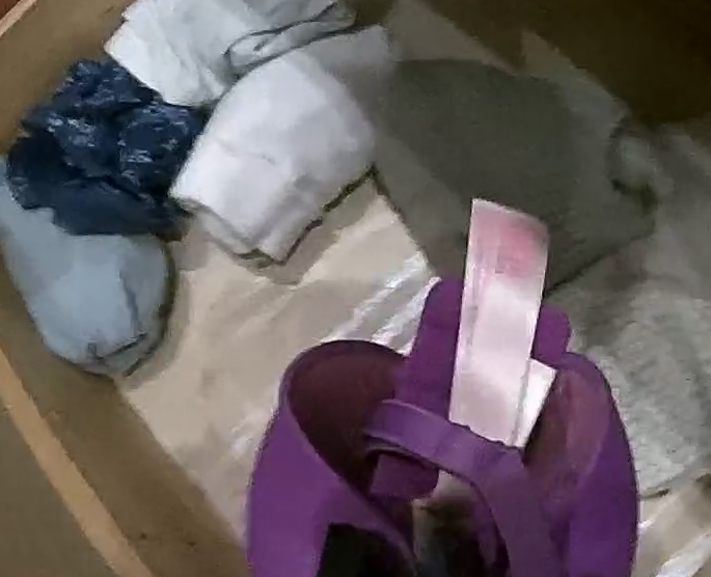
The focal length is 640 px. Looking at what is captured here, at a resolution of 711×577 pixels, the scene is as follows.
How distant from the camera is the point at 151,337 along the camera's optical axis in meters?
0.242

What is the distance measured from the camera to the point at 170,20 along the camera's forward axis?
9.50 inches

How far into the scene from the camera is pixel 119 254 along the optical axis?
0.227m

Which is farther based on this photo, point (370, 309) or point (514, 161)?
point (370, 309)

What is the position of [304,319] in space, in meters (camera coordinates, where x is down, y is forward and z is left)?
(0.011, 0.240, 0.019)

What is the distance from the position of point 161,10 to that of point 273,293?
131 millimetres

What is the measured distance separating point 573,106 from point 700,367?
89mm

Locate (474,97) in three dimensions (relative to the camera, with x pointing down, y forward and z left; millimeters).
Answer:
(-63, 199, -38)

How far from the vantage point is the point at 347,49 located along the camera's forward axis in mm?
219

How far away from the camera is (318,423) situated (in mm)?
134

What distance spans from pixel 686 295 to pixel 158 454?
0.646 ft

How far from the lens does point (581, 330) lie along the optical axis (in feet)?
0.620

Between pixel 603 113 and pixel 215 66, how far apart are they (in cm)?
14.2

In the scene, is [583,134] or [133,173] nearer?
[583,134]

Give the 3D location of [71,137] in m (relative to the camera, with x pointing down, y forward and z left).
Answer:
(-0.060, 0.223, 0.109)

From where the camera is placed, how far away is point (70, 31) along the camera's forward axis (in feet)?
0.815

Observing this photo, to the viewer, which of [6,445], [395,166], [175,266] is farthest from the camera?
[175,266]

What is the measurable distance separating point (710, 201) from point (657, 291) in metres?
0.038

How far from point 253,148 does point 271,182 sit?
0.014 m

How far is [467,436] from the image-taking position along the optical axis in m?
0.118

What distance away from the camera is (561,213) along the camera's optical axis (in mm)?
186

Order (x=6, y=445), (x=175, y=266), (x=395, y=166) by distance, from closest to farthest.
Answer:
(x=6, y=445), (x=395, y=166), (x=175, y=266)

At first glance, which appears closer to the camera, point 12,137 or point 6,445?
point 6,445
